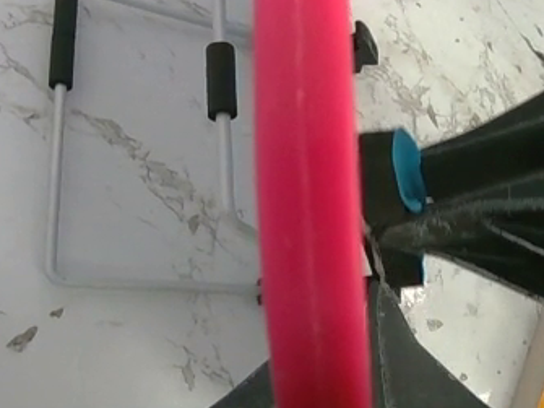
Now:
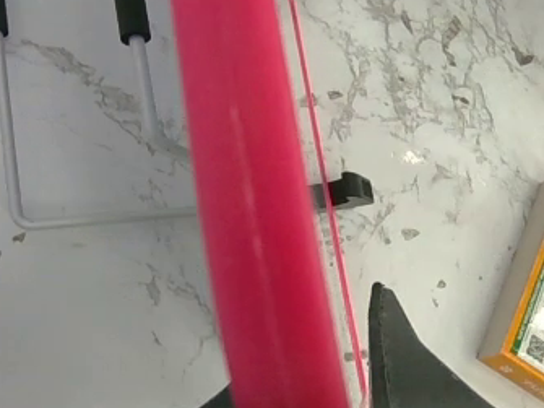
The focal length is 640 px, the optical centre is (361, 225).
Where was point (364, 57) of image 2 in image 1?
hidden
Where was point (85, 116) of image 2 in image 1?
[129, 190]
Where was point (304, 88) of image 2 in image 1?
hidden
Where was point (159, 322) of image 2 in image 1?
out of view
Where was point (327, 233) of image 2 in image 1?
hidden
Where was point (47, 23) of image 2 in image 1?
[98, 94]
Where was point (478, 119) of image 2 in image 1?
hidden
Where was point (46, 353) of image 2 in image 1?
out of view
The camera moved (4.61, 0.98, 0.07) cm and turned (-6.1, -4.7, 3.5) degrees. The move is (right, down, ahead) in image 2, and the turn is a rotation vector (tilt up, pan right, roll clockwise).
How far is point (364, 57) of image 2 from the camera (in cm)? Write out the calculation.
In image 1: hidden, so can't triangulate
Estimated depth ≈ 38.4 cm
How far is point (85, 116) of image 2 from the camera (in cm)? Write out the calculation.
In image 1: (129, 190)
Lens distortion: small
Without the rotation = (129, 190) rotated by (6.1, 4.7, -3.5) degrees = (181, 135)
Parallax in x = 181 - 85 = 96 px
Pixels from centre = 181 - 361 = -180 px
Depth = (focal length · move right - pixels from centre · move ahead) / parallax = (640 · 4.61 - (-180) · 0.07) / 96 = (2950.4 - (-12.6)) / 96 = 2963 / 96 = 30.9 cm
